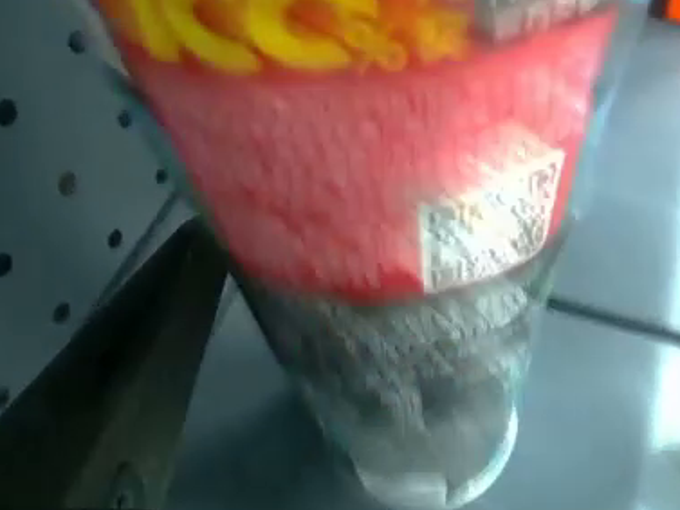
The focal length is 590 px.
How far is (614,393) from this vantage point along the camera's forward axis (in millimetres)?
193

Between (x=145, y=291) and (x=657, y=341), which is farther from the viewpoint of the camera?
(x=657, y=341)

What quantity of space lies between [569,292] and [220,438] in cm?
13.5

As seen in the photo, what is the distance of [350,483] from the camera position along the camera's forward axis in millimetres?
191

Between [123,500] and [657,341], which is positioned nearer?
[123,500]

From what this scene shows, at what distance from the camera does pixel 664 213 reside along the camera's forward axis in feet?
0.765

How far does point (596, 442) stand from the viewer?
0.608 ft

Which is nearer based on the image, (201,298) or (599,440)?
(201,298)

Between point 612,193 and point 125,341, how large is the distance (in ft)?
0.703

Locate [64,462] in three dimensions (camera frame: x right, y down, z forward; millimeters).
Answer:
(-31, 24, 74)

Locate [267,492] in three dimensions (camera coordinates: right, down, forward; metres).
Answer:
(-0.022, 0.075, 0.193)

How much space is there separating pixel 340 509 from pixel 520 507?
0.183 feet

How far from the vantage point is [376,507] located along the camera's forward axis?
0.185 m

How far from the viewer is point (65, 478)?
0.072 metres

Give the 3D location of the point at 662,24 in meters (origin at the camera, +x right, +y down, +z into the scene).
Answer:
(0.172, -0.123, 0.301)

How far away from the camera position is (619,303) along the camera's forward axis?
21.3cm

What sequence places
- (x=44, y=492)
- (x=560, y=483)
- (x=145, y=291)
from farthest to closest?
(x=560, y=483) → (x=145, y=291) → (x=44, y=492)

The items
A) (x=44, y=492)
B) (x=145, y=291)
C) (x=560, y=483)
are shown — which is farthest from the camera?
(x=560, y=483)

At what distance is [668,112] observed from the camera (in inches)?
10.41

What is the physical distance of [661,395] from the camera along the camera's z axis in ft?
0.625

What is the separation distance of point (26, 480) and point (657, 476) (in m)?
0.176

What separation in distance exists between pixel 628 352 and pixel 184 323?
16.3 centimetres

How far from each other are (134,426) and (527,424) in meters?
0.144
